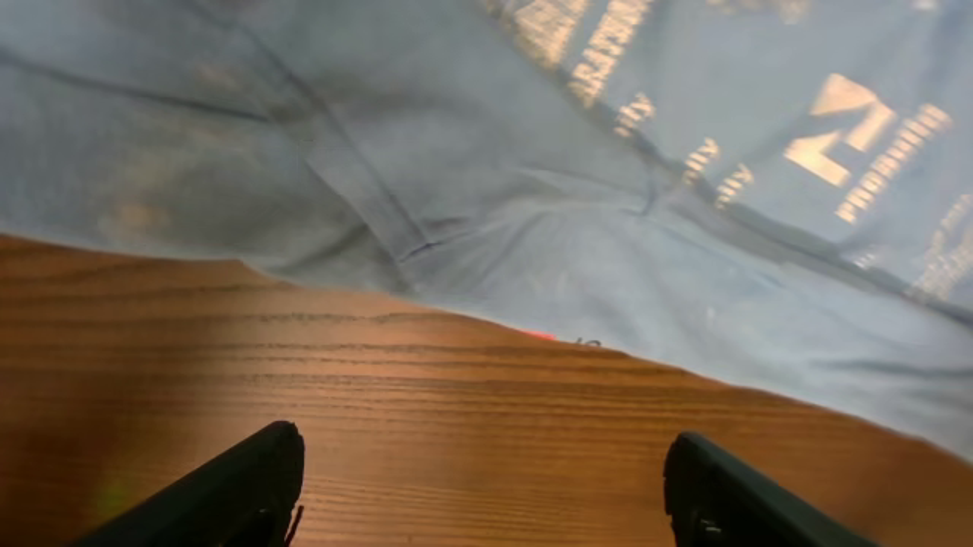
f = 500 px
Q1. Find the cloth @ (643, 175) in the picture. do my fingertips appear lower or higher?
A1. lower

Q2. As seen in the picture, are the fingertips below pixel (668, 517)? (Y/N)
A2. N

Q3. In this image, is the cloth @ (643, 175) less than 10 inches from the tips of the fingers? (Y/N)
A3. Y

